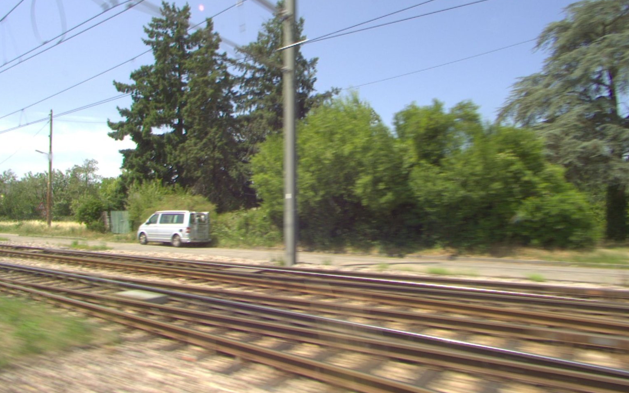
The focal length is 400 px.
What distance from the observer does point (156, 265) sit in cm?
1311

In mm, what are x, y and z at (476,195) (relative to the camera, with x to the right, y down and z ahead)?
(5923, -37, 14995)

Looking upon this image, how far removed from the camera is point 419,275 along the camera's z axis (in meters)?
10.4

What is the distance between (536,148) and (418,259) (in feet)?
19.6

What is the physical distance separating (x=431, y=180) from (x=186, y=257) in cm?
962

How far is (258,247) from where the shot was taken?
20864 millimetres

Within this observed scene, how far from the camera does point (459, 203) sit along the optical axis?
16375 mm

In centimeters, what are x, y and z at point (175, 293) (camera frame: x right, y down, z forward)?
(-272, 181, 765)

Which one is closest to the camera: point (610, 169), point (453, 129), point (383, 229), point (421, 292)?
point (421, 292)

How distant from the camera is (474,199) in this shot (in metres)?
15.2

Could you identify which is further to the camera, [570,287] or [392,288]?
[570,287]

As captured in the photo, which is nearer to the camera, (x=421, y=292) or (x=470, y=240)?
(x=421, y=292)

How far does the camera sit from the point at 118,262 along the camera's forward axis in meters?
12.4

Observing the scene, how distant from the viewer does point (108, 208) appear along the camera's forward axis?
110 ft

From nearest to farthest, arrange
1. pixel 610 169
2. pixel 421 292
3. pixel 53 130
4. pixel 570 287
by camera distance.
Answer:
pixel 421 292
pixel 570 287
pixel 610 169
pixel 53 130

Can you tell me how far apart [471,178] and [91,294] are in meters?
13.4

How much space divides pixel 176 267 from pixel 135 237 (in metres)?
17.9

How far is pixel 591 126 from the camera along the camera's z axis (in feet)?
79.8

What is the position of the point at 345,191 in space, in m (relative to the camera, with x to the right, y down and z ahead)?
(1.49, -0.23, 19.79)

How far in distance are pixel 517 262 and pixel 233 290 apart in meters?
11.0

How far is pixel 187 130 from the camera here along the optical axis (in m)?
36.9

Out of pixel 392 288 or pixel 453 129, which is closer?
pixel 392 288

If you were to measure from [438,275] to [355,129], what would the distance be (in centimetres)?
814
